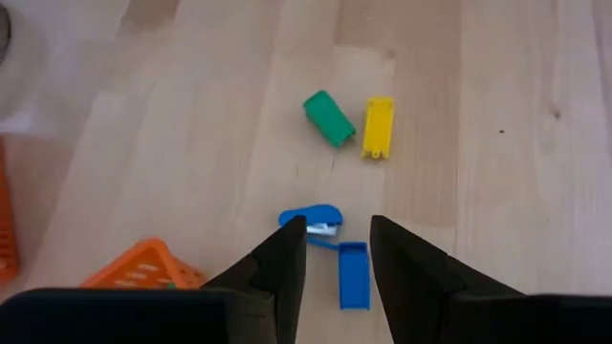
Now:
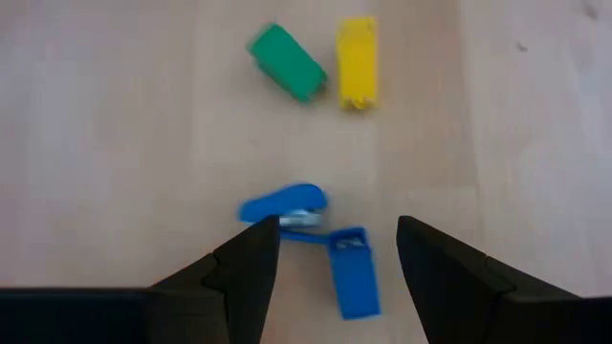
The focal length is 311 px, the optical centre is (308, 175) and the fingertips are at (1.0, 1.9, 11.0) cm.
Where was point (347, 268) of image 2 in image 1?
[349, 270]
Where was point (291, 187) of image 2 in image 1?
[317, 206]
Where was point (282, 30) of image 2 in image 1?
[327, 95]
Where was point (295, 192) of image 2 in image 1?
[319, 209]
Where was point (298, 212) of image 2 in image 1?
[321, 225]
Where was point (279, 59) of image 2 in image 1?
[323, 116]
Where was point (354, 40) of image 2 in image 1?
[377, 111]
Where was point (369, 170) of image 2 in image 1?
[376, 203]
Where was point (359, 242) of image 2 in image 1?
[361, 252]
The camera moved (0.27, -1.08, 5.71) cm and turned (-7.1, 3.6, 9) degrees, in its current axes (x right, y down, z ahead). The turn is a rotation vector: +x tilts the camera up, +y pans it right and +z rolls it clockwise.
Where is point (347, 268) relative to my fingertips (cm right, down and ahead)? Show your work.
In image 1: (349, 270)
Lens distortion: small
Corrected for the turn = (349, 270) rotated by (7.1, -3.6, -9) degrees = (339, 223)
Disparity in y = 223 − 268 = -45 px
Pixels from centre = 223 − 175 = 48 px
Depth = (focal length × move down − pixels from centre × move ahead) / disparity = (311 × (-1.08) − 48 × 5.71) / (-45) = (-335.88 − 274.08) / (-45) = -609.96 / (-45) = 13.6 cm
Right of the camera = (x − centre x) × depth / focal length = (347 − 308) × 13.6 / 311 = 1.7 cm
Down from the camera = (y − centre y) × depth / focal length = (268 − 175) × 13.6 / 311 = 4.1 cm
Offset = (right, down, depth) − fingertips = (1.7, 4.1, 13.6) − (1.0, 1.9, 11.0) = (0.7, 2.2, 2.6) cm
Between the fingers? no
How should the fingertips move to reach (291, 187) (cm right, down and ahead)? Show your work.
In image 1: (317, 206)
Lens distortion: small
Corrected for the turn = (317, 206) rotated by (7.1, -3.6, -9) degrees = (299, 167)
Disparity in y = 167 − 187 = -20 px
Pixels from centre = 167 − 175 = -8 px
Depth = (focal length × move down − pixels from centre × move ahead) / disparity = (311 × (-1.08) − (-8) × 5.71) / (-20) = (-335.88 − (-45.68)) / (-20) = -290.2 / (-20) = 14.5 cm
Right of the camera = (x − centre x) × depth / focal length = (291 − 308) × 14.5 / 311 = -0.8 cm
Down from the camera = (y − centre y) × depth / focal length = (187 − 175) × 14.5 / 311 = 0.6 cm
Offset = (right, down, depth) − fingertips = (-0.8, 0.6, 14.5) − (1.0, 1.9, 11.0) = (-1.8, -1.3, 3.5) cm
Between the fingers? no
